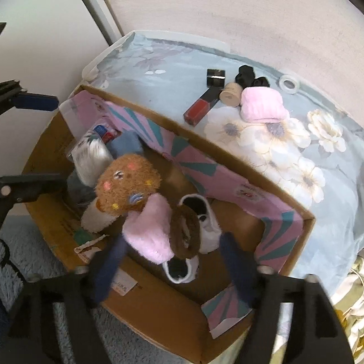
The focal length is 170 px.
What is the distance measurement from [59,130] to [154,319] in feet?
0.908

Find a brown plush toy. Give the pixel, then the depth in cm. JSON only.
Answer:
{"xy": [126, 182], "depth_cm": 17.0}

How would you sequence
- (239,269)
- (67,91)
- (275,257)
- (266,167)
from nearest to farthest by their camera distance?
(239,269)
(275,257)
(266,167)
(67,91)

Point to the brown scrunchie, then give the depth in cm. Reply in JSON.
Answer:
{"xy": [185, 232], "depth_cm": 17.3}

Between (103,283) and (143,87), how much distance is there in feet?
1.107

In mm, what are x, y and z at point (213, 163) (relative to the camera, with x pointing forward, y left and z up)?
(161, -30, 17)

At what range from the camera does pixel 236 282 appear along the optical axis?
0.078 metres

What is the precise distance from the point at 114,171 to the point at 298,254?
19.5 centimetres

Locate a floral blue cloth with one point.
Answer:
[325, 157]

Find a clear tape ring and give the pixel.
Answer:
[289,83]

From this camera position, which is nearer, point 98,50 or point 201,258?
point 201,258

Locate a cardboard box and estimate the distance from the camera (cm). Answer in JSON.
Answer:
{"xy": [143, 305], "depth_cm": 15.0}

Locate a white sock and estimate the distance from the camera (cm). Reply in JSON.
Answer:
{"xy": [207, 224], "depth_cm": 18.6}

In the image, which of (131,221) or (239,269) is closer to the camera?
(239,269)

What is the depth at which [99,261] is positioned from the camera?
73 mm

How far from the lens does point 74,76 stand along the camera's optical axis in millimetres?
299

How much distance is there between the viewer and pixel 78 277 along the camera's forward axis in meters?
0.059

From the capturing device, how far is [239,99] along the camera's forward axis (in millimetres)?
248

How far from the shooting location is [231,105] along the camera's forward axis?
26.4cm

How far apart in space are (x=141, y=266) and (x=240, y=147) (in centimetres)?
22.9

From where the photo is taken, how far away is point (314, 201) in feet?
0.707

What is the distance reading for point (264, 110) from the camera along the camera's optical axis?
23.2 cm

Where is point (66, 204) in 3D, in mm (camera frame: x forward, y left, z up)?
(251, 201, -38)
